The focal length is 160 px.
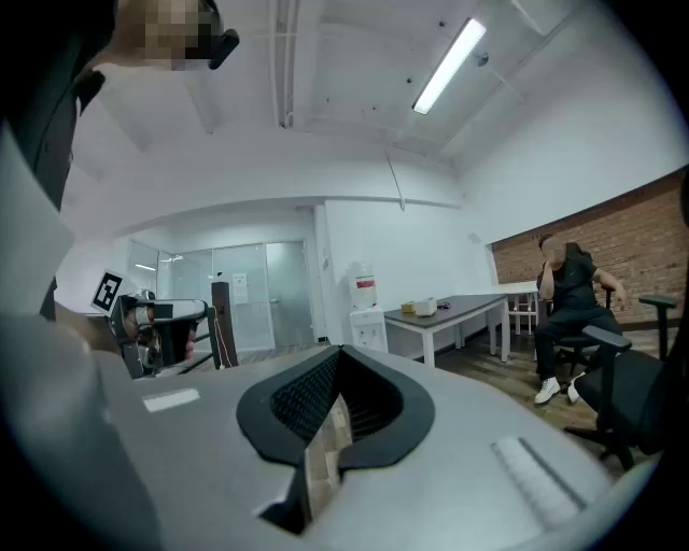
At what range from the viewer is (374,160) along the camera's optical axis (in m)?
2.03

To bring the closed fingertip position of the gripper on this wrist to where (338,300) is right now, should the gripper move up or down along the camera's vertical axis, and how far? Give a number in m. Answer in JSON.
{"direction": "down", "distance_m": 0.255}

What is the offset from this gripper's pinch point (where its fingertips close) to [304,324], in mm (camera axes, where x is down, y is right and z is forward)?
(1120, -896, 3327)

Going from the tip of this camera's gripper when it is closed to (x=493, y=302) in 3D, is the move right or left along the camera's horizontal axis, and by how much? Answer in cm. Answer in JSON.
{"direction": "right", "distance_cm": 136.5}

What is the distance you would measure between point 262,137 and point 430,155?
105.14 inches

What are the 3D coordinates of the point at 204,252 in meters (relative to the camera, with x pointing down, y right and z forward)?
(-0.447, -3.315, 3.108)

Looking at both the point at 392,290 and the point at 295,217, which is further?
the point at 295,217

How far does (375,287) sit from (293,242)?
2709 millimetres

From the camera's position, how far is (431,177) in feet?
7.31

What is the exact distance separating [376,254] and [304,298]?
2.24m

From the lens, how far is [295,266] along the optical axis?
3.58 metres

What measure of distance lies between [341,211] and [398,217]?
29.86 inches

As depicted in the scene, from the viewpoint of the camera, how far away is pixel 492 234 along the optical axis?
1.98 m

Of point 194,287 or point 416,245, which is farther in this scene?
point 194,287

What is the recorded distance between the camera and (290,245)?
3613mm

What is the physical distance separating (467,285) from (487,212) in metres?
1.21

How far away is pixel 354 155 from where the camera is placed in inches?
77.88

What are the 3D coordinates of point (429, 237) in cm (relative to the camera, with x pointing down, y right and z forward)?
(-47.0, 115.7, 207.4)

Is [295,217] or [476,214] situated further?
[295,217]

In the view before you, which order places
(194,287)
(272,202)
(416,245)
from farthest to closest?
(194,287) → (416,245) → (272,202)

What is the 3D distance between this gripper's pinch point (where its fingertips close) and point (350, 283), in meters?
1.43

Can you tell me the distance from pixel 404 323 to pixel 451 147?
296.5 cm

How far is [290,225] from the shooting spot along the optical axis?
363.2 centimetres

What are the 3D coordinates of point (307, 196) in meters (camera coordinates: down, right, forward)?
(-0.856, -0.430, 1.735)

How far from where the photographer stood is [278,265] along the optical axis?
349.5 centimetres

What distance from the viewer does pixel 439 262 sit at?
2054 mm

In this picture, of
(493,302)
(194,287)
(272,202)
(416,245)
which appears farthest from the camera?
(194,287)
